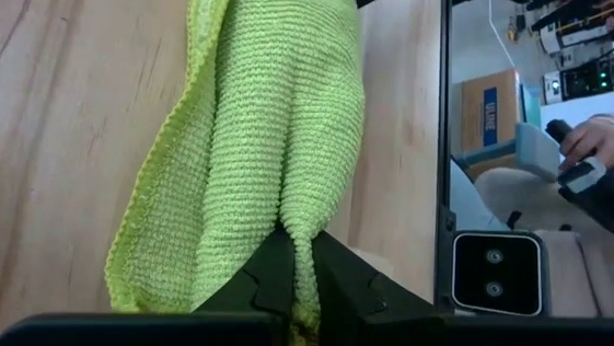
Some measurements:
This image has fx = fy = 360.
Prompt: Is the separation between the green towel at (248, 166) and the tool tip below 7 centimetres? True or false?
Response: true

